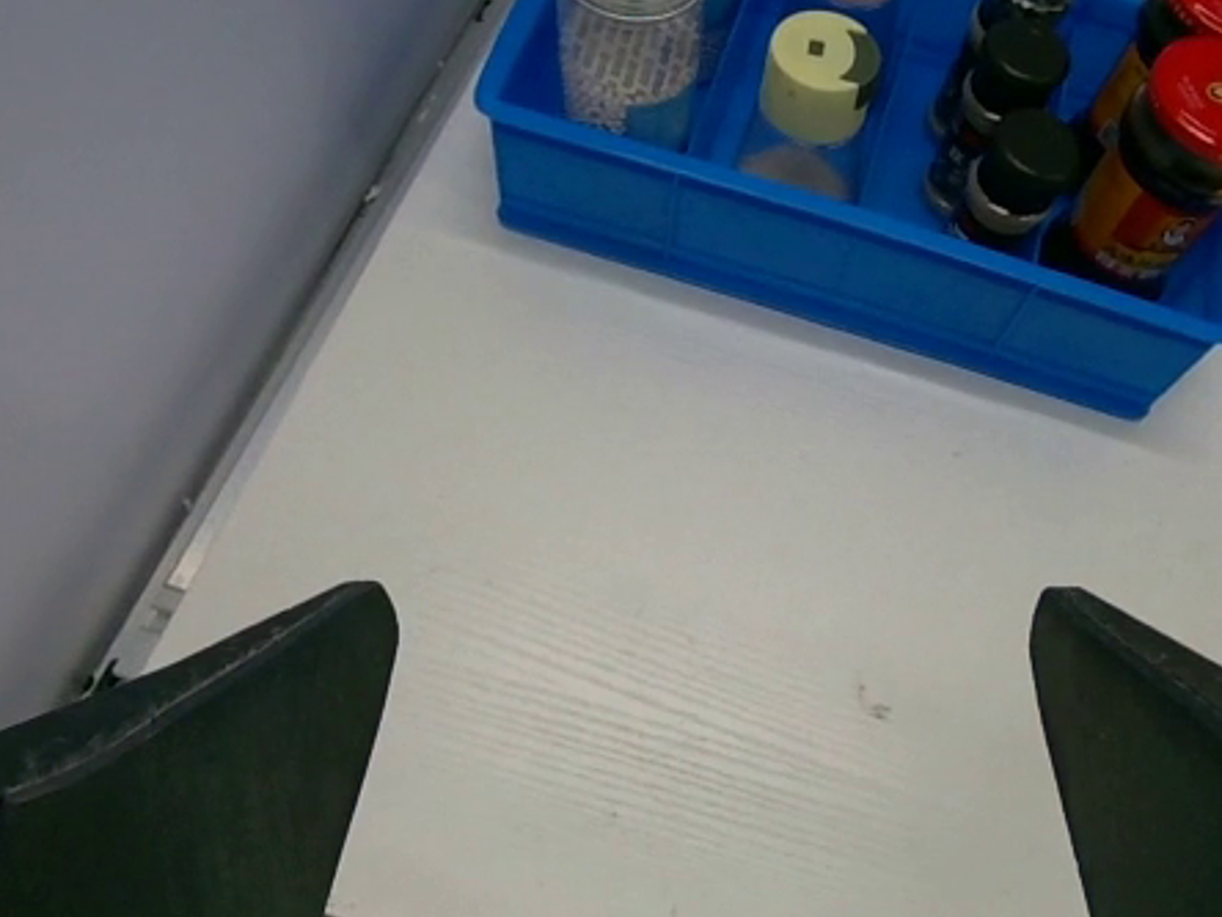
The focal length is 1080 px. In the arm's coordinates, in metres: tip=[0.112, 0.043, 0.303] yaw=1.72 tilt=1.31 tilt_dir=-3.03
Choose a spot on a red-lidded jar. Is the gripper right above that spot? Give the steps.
Red-lidded jar: at (1215, 117)
Spot straight below the gripper: (628, 835)
Error right in the image ~ 0.212 m
Error up in the image ~ 0.262 m
Image right, in the arm's axes = (cos(yaw), sin(yaw)) = (cos(1.72), sin(1.72)) = (-0.149, 0.989)
Image up, in the arm's axes = (-sin(yaw), cos(yaw)) = (-0.989, -0.149)
Move = error right * image right + error up * image up = 0.212 * (-0.149, 0.989) + 0.262 * (-0.989, -0.149) = (-0.291, 0.171) m
New position = tip + move = (0.112, 0.043) + (-0.291, 0.171) = (-0.179, 0.214) m
Distance to move = sqrt((-0.291)**2 + 0.171**2) = 0.338 m
Lined up (within 0.02 m)? 0.338 >= 0.02, so no
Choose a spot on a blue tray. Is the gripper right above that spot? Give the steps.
Blue tray: at (871, 268)
Spot straight below the gripper: (628, 835)
Error right in the image ~ 0.092 m
Error up in the image ~ 0.235 m
Image right, in the arm's axes = (cos(yaw), sin(yaw)) = (cos(1.72), sin(1.72)) = (-0.149, 0.989)
Image up, in the arm's axes = (-sin(yaw), cos(yaw)) = (-0.989, -0.149)
Move = error right * image right + error up * image up = 0.092 * (-0.149, 0.989) + 0.235 * (-0.989, -0.149) = (-0.246, 0.056) m
New position = tip + move = (0.112, 0.043) + (-0.246, 0.056) = (-0.134, 0.099) m
Distance to move = sqrt((-0.246)**2 + 0.056**2) = 0.252 m
Lined up (within 0.02 m)? 0.252 >= 0.02, so no
